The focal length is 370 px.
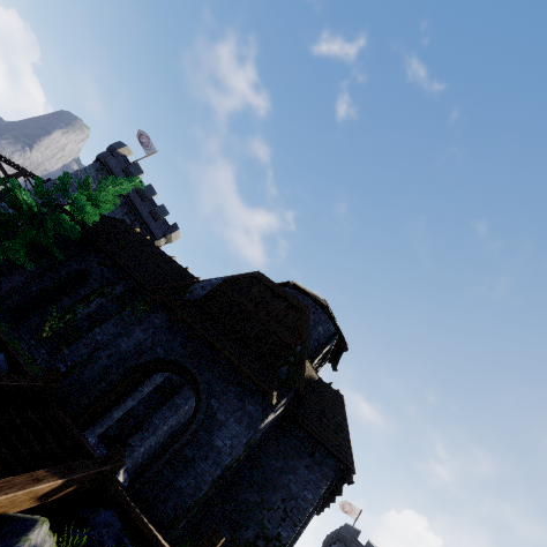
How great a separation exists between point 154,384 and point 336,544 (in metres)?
37.0

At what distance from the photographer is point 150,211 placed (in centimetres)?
4032

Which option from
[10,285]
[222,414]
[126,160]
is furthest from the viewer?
[126,160]

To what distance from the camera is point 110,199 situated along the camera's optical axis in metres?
19.7

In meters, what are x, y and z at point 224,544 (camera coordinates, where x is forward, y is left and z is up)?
(12.79, 1.68, -9.21)

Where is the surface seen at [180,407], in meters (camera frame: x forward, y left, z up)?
(20.79, 5.18, -7.45)

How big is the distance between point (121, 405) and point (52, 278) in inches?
327

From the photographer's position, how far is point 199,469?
37.6 ft

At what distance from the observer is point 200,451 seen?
1178 cm

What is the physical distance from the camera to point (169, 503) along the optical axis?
426 inches

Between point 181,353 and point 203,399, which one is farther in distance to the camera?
point 181,353

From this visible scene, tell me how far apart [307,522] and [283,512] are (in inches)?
45.1

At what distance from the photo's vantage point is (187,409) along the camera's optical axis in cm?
2150

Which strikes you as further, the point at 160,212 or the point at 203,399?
the point at 160,212

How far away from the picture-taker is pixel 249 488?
13914 millimetres

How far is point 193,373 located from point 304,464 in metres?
5.80

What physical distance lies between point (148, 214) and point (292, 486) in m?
33.4

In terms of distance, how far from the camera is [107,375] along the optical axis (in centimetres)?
1319

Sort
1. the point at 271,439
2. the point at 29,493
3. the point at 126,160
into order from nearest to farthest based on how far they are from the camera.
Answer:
the point at 29,493, the point at 271,439, the point at 126,160

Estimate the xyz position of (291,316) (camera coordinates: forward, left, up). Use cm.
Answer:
(1550, -74, -179)

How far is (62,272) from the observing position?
19705mm

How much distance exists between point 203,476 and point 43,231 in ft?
46.5

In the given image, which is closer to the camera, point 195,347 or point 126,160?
point 195,347
